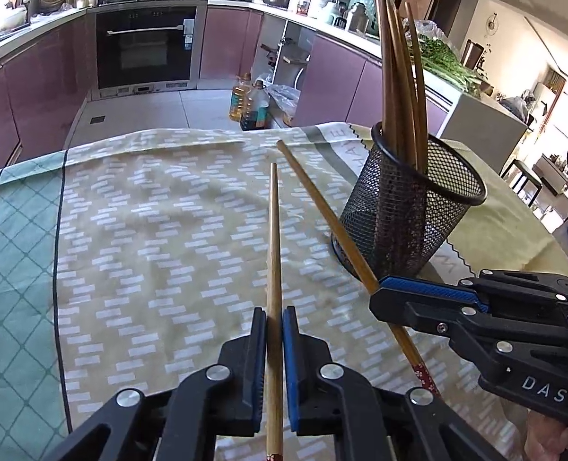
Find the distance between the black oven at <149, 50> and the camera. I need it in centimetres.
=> 172.2 centimetres from the camera.
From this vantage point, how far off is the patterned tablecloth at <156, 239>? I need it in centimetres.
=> Its depth is about 19.4 centimetres.
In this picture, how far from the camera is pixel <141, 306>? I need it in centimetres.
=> About 15.8 centimetres.
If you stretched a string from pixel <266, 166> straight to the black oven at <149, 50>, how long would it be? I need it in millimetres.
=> I'd say 2184 millimetres.
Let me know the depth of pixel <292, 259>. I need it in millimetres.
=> Roughly 209 millimetres.
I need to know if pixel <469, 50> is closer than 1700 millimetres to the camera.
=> yes
